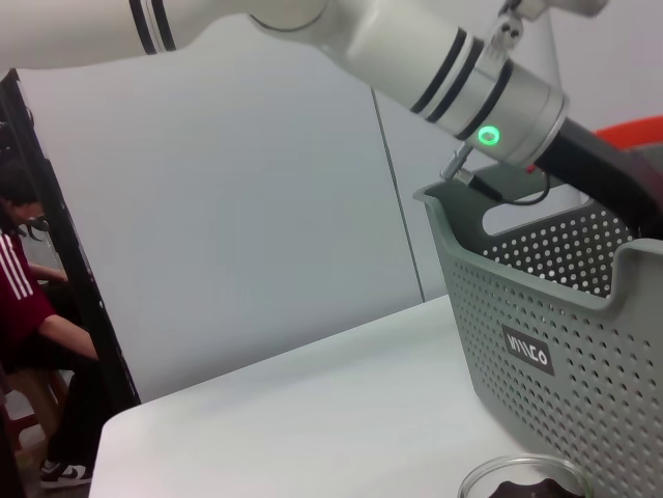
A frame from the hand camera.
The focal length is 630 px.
Question: is the camera less than 60 centimetres away from the bin @ column 559, row 332
(Y/N)
Answer: Y

Question: Estimate the real-world distance between point column 573, row 56 and the bin @ column 559, row 332. Measure in cm. Roughly is fine. Write numbers in words.
Answer: Fifty-two centimetres

Question: From where this photo was taken, how far away is point column 411, row 27? Measure in cm. Roughly is fine. Write numbers in words.
Answer: Thirty-eight centimetres

Question: What is the distance between the camera and point column 298, row 115? Measure in cm. Roughly is fine. Write numbers in words.
Answer: Seventy-seven centimetres

Question: Camera-to-point column 637, row 258 range? Measure in cm. Roughly is fine. Write numbers in words.
Answer: Twenty-seven centimetres

Question: Next, the distance between point column 411, row 27 and point column 637, row 258. Measure in cm. Roughly is fine. Write numbers in words.
Answer: Nineteen centimetres

Question: Checking: how far is point column 266, row 192 from my camera right now? Measure in cm. Roughly is fine. Write numbers in words.
Answer: Seventy-eight centimetres

